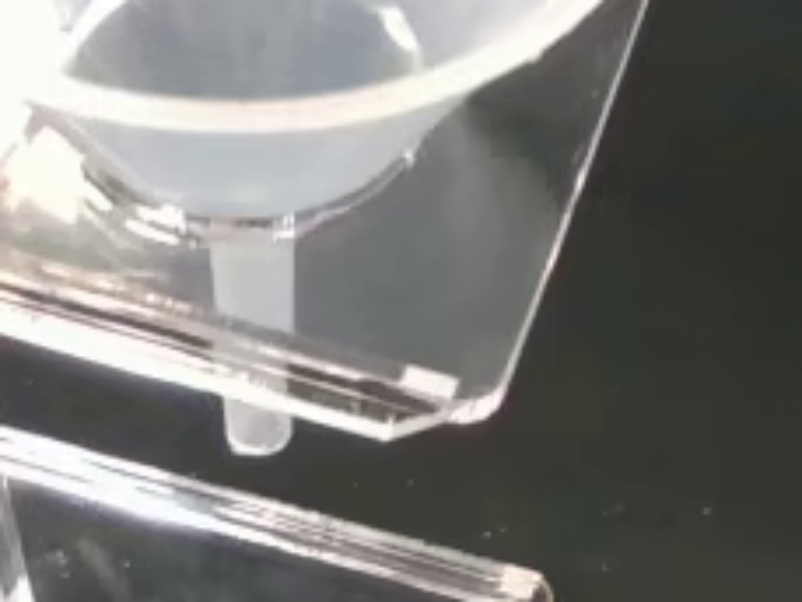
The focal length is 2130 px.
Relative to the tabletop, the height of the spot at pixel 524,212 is 178 millimeters.
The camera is 367 millimeters above the tabletop.
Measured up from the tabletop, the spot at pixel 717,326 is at 0 millimeters.
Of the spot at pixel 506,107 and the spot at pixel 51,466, the spot at pixel 51,466 is lower.
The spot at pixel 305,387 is 171 millimeters above the tabletop.
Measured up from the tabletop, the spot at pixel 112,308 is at 173 millimeters.
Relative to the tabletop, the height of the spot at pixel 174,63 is 181 millimeters.
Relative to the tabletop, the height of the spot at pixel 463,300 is 177 millimeters.
